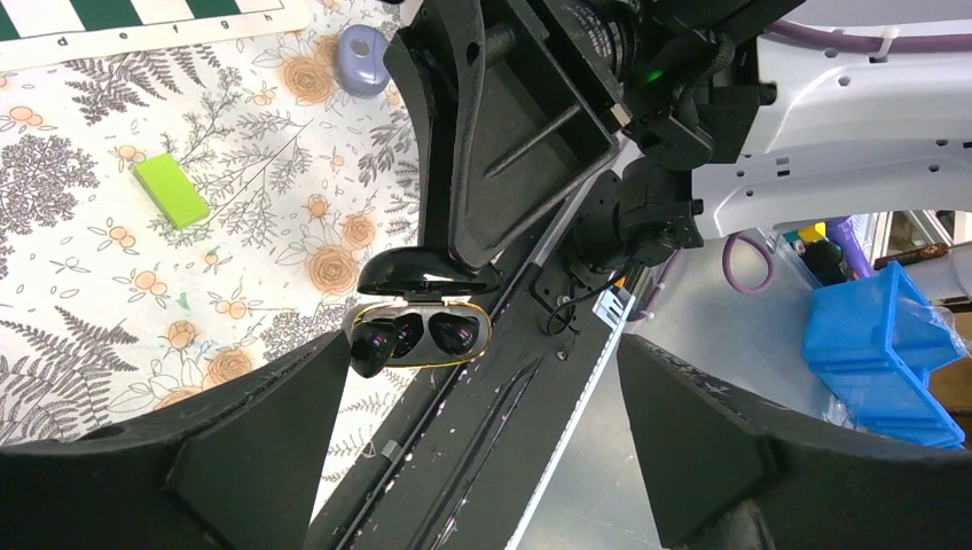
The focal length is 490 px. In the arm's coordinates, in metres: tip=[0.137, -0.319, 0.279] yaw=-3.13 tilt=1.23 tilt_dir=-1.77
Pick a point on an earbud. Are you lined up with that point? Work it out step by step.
Earbud: at (454, 329)
Going straight down, the gripper lands at: (457, 349)
Gap right in the image ≈ -0.002 m
Gap up in the image ≈ 0.006 m
Image right, in the arm's axes = (cos(yaw), sin(yaw)) = (cos(-3.13), sin(-3.13)) = (-1.000, -0.012)
Image up, in the arm's axes = (-sin(yaw), cos(yaw)) = (0.012, -1.000)
Move = gap right · image right + gap up · image up = -0.002 · (-1.000, -0.012) + 0.006 · (0.012, -1.000) = (0.002, -0.006) m
New position = tip + move = (0.137, -0.319) + (0.002, -0.006) = (0.139, -0.325) m
Distance to move = √(0.002² + (-0.006)²) = 0.006 m
Lined up (within 0.02 m)? 0.006 < 0.02, so yes
